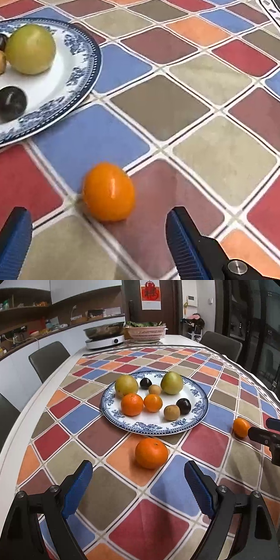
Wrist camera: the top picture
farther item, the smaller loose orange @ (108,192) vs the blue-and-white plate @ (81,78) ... the blue-and-white plate
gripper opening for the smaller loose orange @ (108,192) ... 3.2 cm
